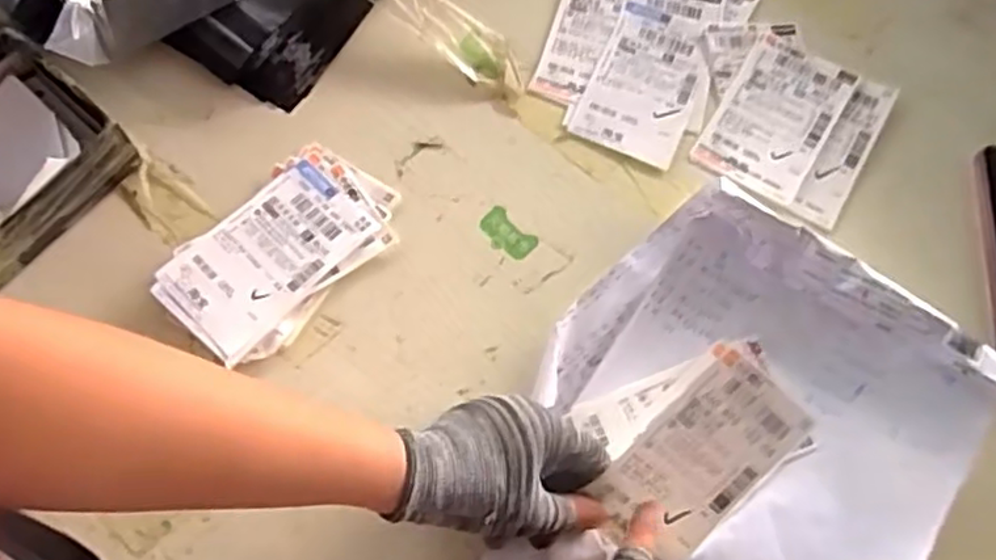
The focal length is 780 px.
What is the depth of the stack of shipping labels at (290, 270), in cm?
51.2
